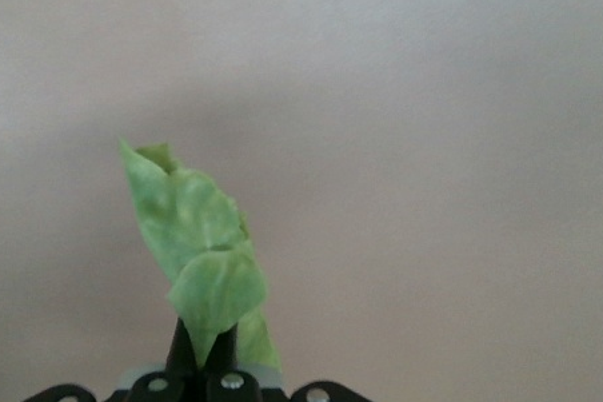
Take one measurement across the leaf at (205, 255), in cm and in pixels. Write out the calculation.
Actual span ≈ 2.6 cm
Endpoints: (163, 270), (250, 241)
Apparent span = √((250 − 163)² + (270 − 241)²) = 92 px
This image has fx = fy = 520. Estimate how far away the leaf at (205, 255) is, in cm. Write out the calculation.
Distance from the camera = focal length × actual span ÷ apparent span = 520 × 2.6 ÷ 92 = 14.7 cm
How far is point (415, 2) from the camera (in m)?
0.385
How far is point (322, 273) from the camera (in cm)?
43.9
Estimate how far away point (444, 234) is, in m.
0.419
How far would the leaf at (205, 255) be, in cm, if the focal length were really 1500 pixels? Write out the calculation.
Distance from the camera = focal length × actual span ÷ apparent span = 1500 × 2.6 ÷ 92 = 42.4 cm
